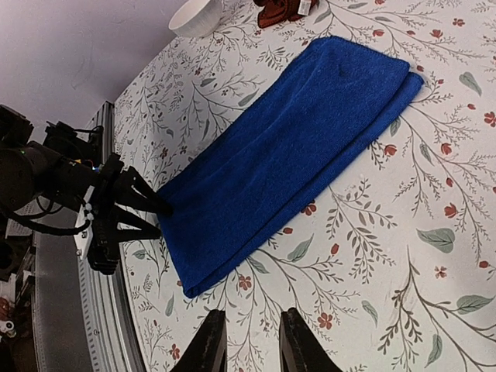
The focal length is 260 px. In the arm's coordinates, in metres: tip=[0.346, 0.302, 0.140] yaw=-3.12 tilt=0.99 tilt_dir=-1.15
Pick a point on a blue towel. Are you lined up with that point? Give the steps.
Blue towel: pixel (336, 97)
Going straight down, the gripper lands at: (334, 304)
Error right in the picture ≈ 0.035 m
Error up in the picture ≈ 0.194 m
Picture right, in the arm's axes = (cos(yaw), sin(yaw)) = (cos(-3.12), sin(-3.12)) = (-1.000, -0.022)
Picture up, in the arm's axes = (-sin(yaw), cos(yaw)) = (0.022, -1.000)
Move = error right * picture right + error up * picture up = 0.035 * (-1.000, -0.022) + 0.194 * (0.022, -1.000) = (-0.031, -0.195) m
New position = tip + move = (0.346, 0.302) + (-0.031, -0.195) = (0.315, 0.107) m
Length of the move = sqrt((-0.031)^2 + (-0.195)^2) = 0.197 m
Lined up (within 0.02 m)? 0.197 >= 0.02, so no
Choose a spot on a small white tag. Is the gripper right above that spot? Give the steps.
Small white tag: pixel (305, 12)
Going straight down, the gripper lands at: (334, 304)
Error right in the picture ≈ 0.034 m (as if seen from straight overhead; perspective puts the point's pixel left of the landing spot)
Error up in the picture ≈ 0.377 m
Picture right, in the arm's axes = (cos(yaw), sin(yaw)) = (cos(-3.12), sin(-3.12)) = (-1.000, -0.022)
Picture up, in the arm's axes = (-sin(yaw), cos(yaw)) = (0.022, -1.000)
Move = error right * picture right + error up * picture up = 0.034 * (-1.000, -0.022) + 0.377 * (0.022, -1.000) = (-0.026, -0.378) m
New position = tip + move = (0.346, 0.302) + (-0.026, -0.378) = (0.320, -0.076) m
Length of the move = sqrt((-0.026)^2 + (-0.378)^2) = 0.379 m
Lined up (within 0.02 m)? 0.379 >= 0.02, so no
